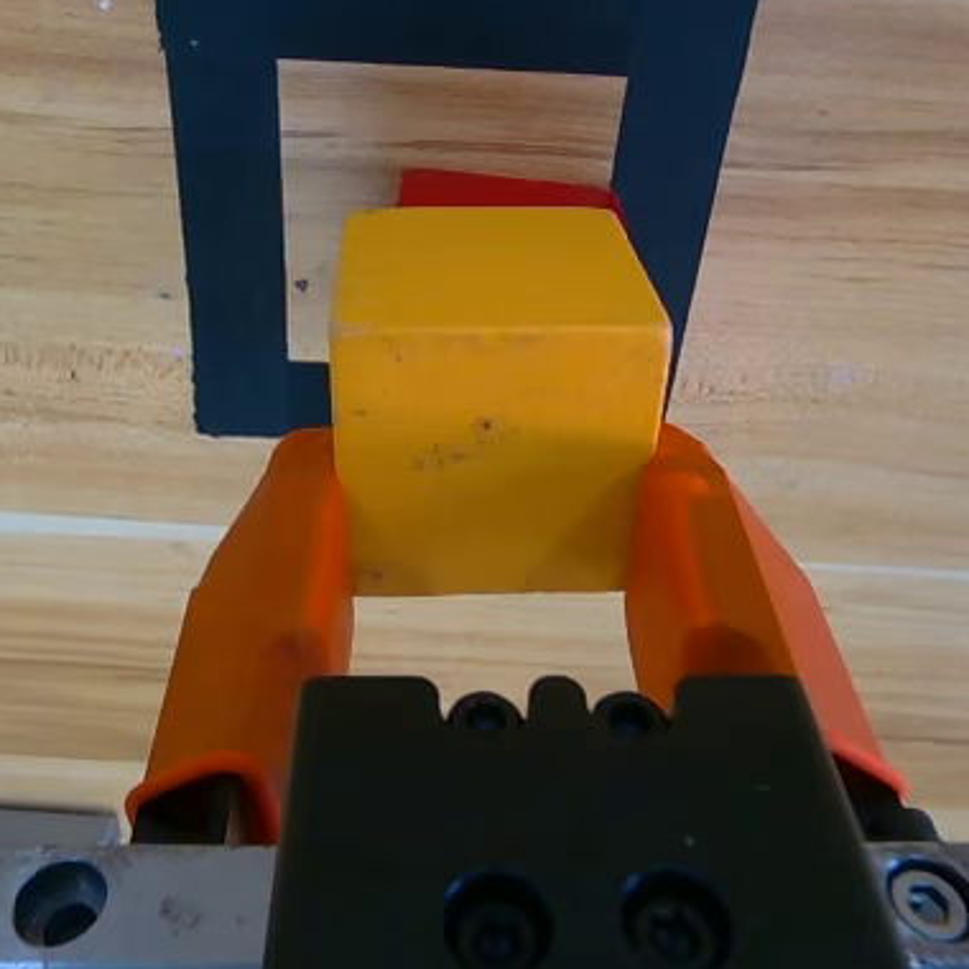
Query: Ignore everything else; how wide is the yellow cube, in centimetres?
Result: 4 centimetres
